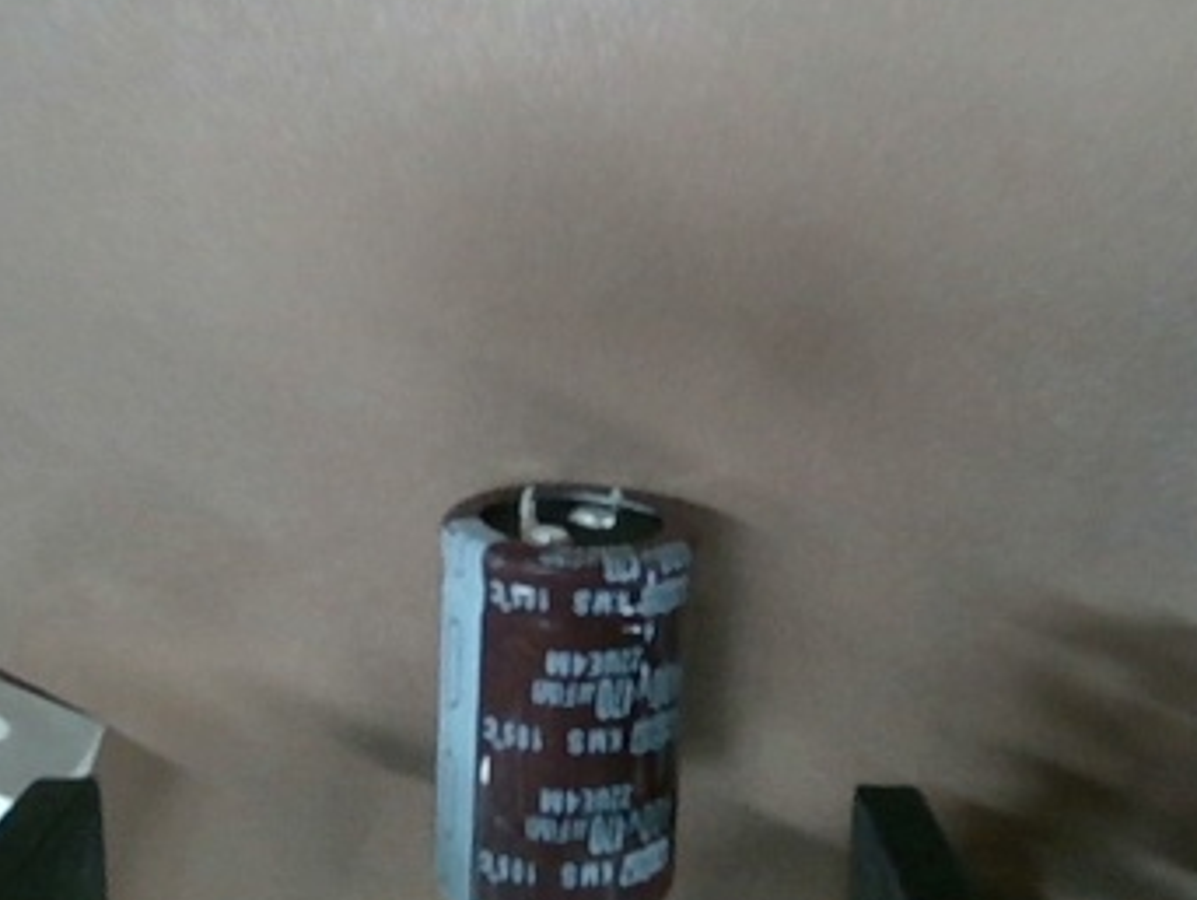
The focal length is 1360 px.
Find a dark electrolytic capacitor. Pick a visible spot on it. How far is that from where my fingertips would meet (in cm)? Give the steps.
Where the fingertips would meet: pixel (475, 864), depth: about 16.4 cm
Dark electrolytic capacitor: pixel (561, 579), depth: about 14.8 cm
Forward = object depth - fingertip depth = 14.8 - 16.4 = -1.6 cm
Right of the fingertips: about 1.0 cm
Down from the fingertips: about -3.7 cm
Straight-line distance = sqrt(forward^2 + right^2 + down^2) = sqrt((-1.6)^2 + 1.0^2 + (-3.7)^2) = 4.2 cm
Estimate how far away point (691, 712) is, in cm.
17.7
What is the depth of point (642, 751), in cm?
15.3
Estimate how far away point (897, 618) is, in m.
0.171
